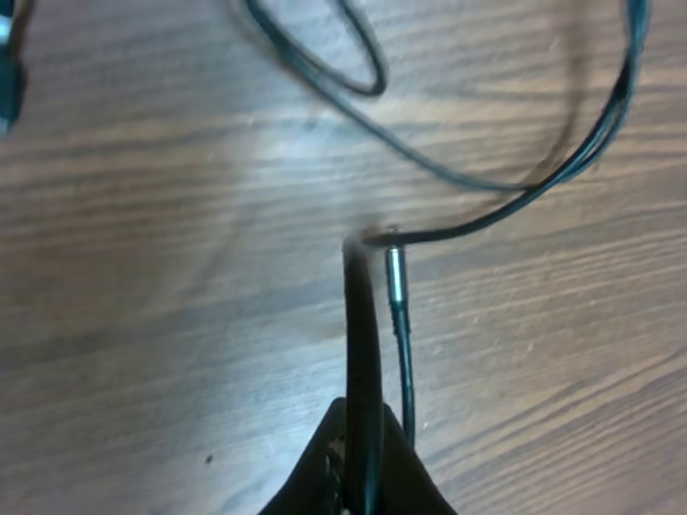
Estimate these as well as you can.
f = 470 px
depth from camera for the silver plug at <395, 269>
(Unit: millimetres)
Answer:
Its depth is about 206mm.
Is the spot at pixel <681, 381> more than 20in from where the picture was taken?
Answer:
no
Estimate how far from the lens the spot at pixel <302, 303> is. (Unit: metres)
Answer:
0.20m.
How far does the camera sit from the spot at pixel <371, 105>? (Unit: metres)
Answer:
The camera is 0.19m from the spot at pixel <371, 105>.
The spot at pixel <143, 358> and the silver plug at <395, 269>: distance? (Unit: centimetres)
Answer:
I get 11cm.
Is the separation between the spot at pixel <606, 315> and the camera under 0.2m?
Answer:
no
